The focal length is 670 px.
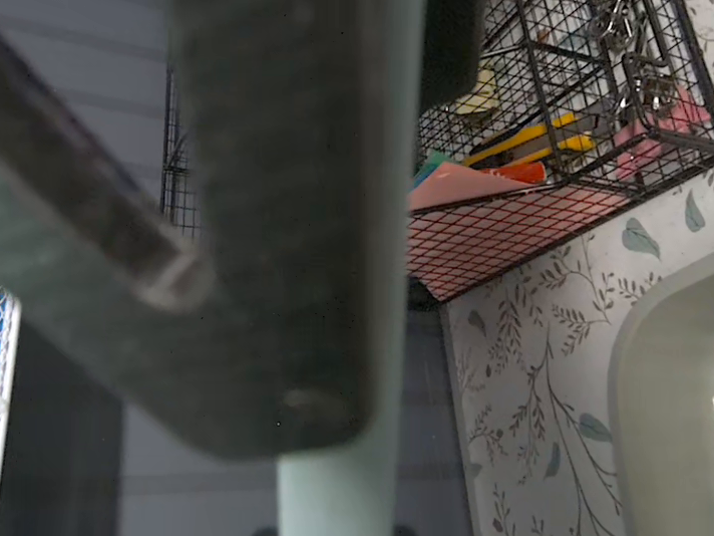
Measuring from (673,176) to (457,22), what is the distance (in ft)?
1.083

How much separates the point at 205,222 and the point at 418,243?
0.426 meters

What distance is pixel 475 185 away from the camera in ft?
1.279

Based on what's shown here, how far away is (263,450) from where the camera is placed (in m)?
0.058

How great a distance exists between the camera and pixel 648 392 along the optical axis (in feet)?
1.229

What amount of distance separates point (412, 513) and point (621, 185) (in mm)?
304

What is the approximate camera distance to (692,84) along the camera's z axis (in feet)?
1.298

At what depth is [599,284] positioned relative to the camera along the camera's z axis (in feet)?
1.509

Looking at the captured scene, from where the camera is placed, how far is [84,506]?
46.1 cm

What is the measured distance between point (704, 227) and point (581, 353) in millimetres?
118

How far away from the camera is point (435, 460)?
596 mm

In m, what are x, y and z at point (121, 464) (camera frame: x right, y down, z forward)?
(-0.164, 0.124, 0.479)

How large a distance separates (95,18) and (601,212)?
1.465 feet

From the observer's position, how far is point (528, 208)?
1.393 ft

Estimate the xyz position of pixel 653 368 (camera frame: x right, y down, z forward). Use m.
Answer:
(0.156, 0.047, 0.375)

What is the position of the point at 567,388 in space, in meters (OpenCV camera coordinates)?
(0.141, 0.073, 0.480)

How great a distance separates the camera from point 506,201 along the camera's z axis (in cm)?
40.7
